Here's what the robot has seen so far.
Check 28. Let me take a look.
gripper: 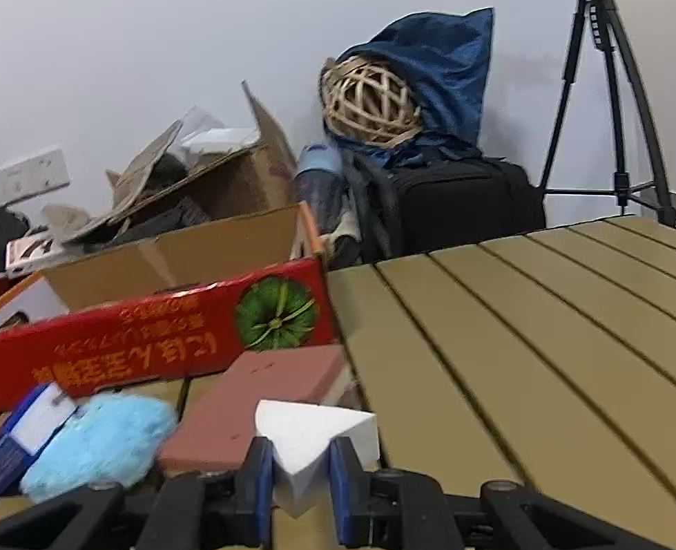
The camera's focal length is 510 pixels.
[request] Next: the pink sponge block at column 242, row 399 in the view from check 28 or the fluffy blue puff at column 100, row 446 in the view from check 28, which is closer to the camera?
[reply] The fluffy blue puff is in front.
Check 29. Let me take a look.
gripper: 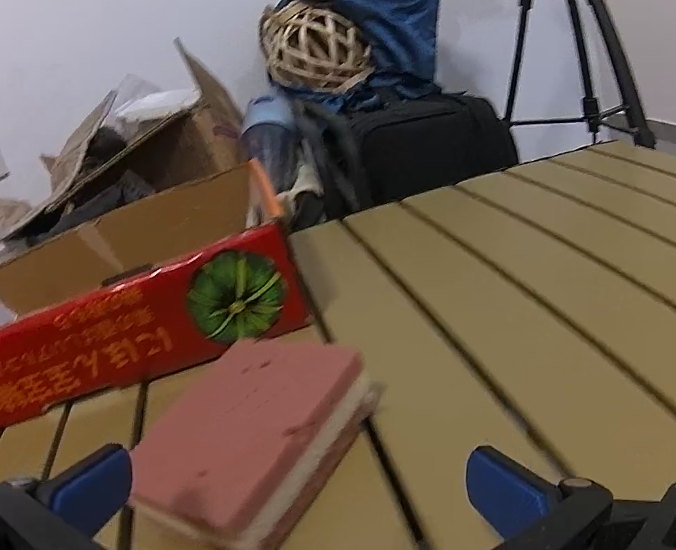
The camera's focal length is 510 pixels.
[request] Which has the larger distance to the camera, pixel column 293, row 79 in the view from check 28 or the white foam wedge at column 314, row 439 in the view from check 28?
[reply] The more distant is pixel column 293, row 79 in the view from check 28.
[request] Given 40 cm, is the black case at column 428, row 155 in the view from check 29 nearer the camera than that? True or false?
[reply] false
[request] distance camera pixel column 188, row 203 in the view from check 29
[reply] 49.7 cm.
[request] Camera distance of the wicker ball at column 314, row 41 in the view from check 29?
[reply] I'd say 83.6 cm.
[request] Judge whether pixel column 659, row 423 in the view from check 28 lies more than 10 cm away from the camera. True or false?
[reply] true
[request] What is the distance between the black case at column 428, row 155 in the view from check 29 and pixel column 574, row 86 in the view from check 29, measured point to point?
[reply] Approximately 71.1 cm.
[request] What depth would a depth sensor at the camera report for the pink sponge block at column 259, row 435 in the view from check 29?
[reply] Its depth is about 18.6 cm.
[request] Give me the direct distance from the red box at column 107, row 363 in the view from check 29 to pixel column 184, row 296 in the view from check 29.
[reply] Somewhere around 6.9 cm.
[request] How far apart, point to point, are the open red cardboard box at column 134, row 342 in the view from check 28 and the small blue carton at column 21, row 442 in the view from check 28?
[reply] approx 13.8 cm
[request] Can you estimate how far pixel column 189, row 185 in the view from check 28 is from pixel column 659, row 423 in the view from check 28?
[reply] Roughly 66.6 cm.
